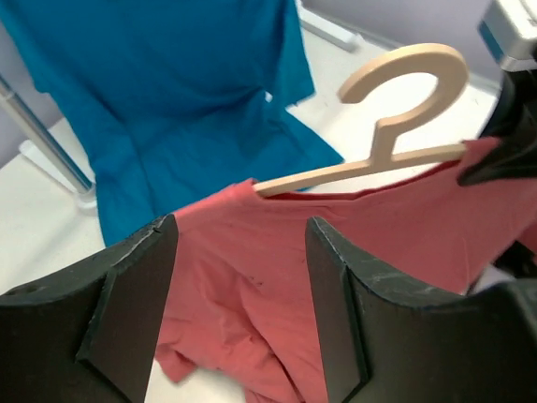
Operator: How far must the fingertips go to be at the t-shirt near (x=239, y=309)? I need it in centimeters. Use a full sentence.
Robot: The gap from the gripper tips to the t-shirt near (x=239, y=309) is around 32.6 centimeters.
